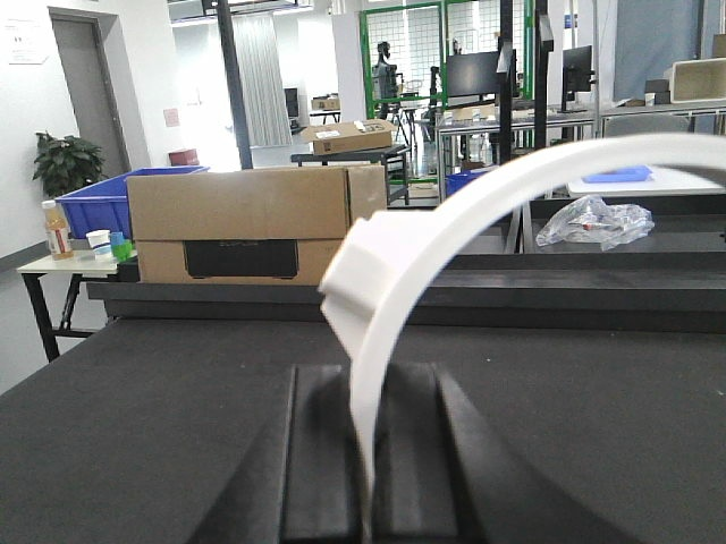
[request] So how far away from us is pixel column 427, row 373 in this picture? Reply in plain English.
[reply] Maybe 0.098 m.
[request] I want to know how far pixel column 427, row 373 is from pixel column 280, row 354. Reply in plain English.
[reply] Looks like 0.873 m.
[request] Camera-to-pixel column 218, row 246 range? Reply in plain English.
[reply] Its depth is about 1.077 m.
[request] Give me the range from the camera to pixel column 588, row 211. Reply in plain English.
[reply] Around 1.568 m.
